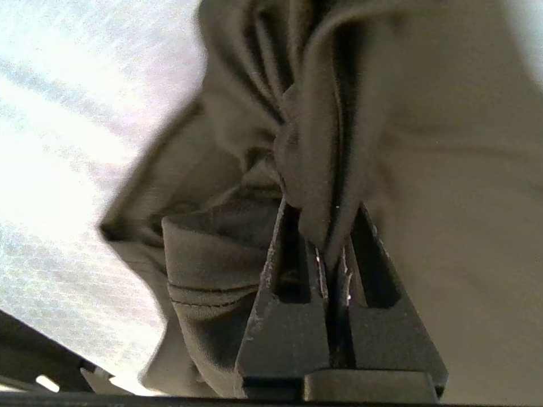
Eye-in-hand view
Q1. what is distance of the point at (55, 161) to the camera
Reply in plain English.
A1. The z-distance from the camera to the point at (55, 161) is 0.17 meters.

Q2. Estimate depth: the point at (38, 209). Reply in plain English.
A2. Measured from the camera, the point at (38, 209) is 0.18 meters away.

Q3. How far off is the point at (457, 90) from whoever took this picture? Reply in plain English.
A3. Looking through the camera, the point at (457, 90) is about 0.14 meters away.

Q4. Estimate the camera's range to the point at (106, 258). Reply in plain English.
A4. The point at (106, 258) lies at roughly 0.20 meters from the camera.

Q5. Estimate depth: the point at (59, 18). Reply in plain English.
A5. The camera's distance to the point at (59, 18) comes out to 0.14 meters.

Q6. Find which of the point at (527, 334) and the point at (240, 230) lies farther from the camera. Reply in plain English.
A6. Comparing the point at (240, 230) and the point at (527, 334), the more distant object is the point at (527, 334).

